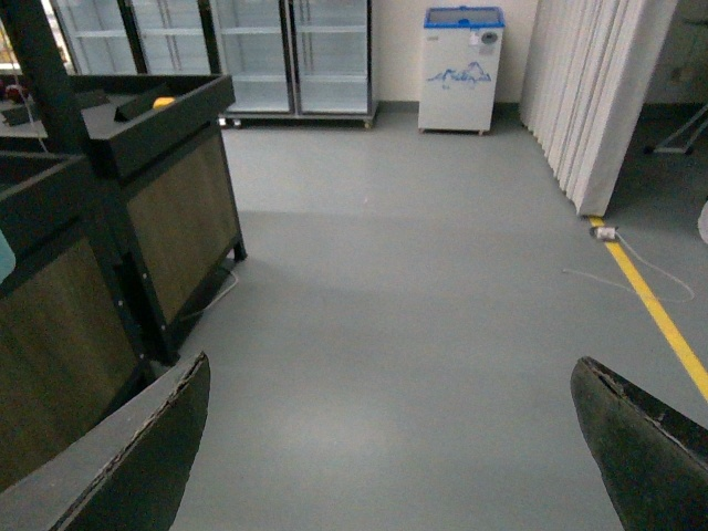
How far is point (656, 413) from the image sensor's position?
0.254 ft

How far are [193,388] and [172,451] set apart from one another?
0.012 meters

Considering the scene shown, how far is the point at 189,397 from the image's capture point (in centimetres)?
8.6

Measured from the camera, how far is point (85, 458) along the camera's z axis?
6.6 cm

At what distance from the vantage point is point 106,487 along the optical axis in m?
0.065

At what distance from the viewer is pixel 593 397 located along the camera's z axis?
0.299 ft

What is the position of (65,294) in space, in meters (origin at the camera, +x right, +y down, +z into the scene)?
(-0.602, 0.050, 0.912)

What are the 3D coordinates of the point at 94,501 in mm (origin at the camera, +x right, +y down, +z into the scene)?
(-37, 33, 62)

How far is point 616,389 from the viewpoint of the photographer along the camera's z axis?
84 millimetres

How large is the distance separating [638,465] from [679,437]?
0.41 inches

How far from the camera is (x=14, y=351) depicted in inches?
31.60

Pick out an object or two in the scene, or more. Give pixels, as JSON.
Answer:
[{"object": "white folding partition", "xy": [597, 100]}, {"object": "loose cable", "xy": [642, 260]}, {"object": "small white freezer", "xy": [464, 66]}]

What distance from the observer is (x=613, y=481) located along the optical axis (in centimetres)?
8.5

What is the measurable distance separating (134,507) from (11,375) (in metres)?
0.950
